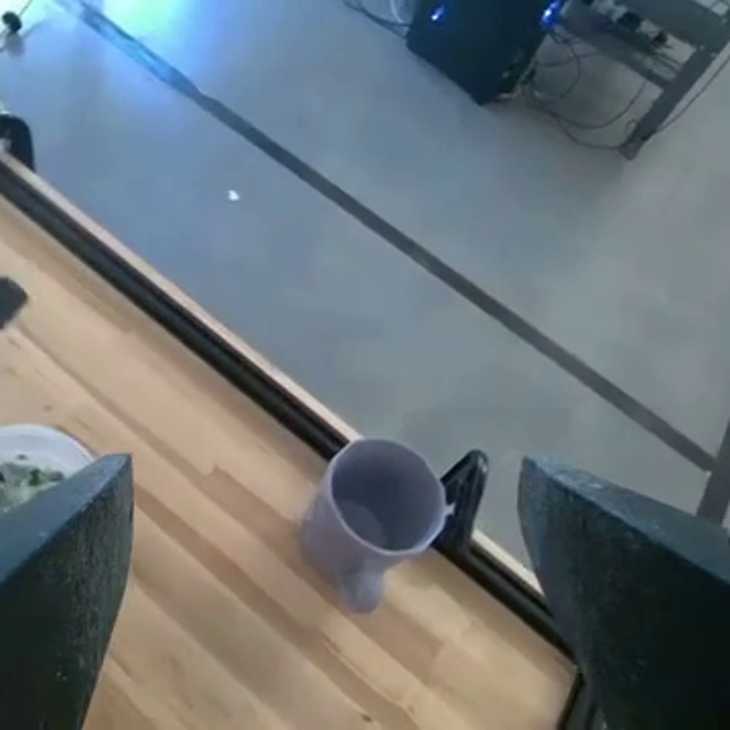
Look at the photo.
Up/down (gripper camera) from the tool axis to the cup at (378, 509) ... Down
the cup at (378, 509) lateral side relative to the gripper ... Right
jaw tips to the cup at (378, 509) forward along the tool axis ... 0.34 meters
